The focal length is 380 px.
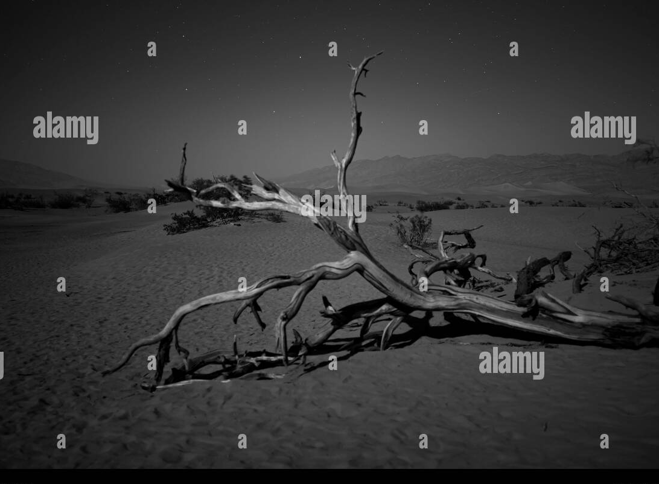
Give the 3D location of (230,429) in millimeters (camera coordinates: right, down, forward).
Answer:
(-1007, 1920, 3920)

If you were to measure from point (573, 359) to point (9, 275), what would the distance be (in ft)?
46.2

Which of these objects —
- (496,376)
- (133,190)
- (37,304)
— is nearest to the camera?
(496,376)

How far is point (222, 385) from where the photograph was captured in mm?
4978

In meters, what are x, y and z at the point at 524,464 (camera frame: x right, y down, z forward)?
(1.56, 1.78, 3.05)

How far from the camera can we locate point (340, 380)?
4.94 metres

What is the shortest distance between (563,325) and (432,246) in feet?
34.9

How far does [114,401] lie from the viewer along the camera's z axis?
15.3 feet

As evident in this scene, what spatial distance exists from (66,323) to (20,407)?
3.54 metres

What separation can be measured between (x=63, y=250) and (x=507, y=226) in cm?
2151

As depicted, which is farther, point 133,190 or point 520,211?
point 133,190

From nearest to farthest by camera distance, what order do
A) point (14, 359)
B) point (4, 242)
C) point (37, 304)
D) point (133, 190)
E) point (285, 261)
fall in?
point (14, 359), point (37, 304), point (285, 261), point (4, 242), point (133, 190)

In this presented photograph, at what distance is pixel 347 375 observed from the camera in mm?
5090

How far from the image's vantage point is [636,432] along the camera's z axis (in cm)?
326

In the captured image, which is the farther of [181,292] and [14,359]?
[181,292]

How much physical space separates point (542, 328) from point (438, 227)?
16.7 metres

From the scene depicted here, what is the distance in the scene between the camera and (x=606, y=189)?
6967 centimetres

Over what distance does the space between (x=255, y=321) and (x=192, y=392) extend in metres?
3.62

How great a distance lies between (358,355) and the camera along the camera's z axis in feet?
18.7

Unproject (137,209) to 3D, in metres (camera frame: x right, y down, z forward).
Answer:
(-16.46, -2.79, 32.58)

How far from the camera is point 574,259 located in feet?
46.2

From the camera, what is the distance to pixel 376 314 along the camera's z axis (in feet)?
17.8

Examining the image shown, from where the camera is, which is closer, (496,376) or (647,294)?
(496,376)
